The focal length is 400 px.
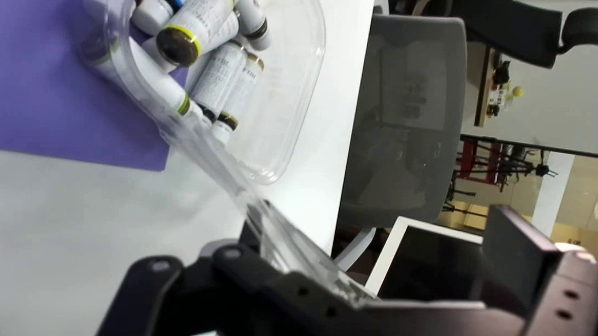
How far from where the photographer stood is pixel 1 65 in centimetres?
18.9

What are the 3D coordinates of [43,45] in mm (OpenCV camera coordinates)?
(-128, -61, 203)

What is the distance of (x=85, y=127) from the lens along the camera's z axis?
0.757 feet

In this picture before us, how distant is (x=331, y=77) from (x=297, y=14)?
0.365 feet

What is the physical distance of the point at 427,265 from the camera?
0.451 metres

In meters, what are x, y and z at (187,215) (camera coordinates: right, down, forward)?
(-0.088, 0.038, 0.319)

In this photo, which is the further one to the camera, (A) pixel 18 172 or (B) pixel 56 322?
(B) pixel 56 322

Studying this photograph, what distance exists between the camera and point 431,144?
0.845m

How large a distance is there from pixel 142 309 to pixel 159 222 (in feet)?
0.708

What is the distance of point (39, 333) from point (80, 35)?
0.172 metres

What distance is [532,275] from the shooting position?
127mm

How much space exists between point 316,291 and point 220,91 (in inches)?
8.60

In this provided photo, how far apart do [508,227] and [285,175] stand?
314 mm

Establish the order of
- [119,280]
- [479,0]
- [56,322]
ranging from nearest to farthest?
[56,322]
[119,280]
[479,0]

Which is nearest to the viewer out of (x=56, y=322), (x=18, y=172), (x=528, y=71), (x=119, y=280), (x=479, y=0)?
(x=18, y=172)

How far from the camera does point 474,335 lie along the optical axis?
86 mm

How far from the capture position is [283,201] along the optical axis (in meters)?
0.449

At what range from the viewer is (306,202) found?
49.9 centimetres

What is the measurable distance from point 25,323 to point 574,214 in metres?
4.040

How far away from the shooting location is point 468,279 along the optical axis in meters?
0.434

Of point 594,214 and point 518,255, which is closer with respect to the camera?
point 518,255

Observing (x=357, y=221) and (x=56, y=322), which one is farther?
(x=357, y=221)

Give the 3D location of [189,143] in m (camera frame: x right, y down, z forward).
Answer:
(-0.075, -0.017, 0.278)
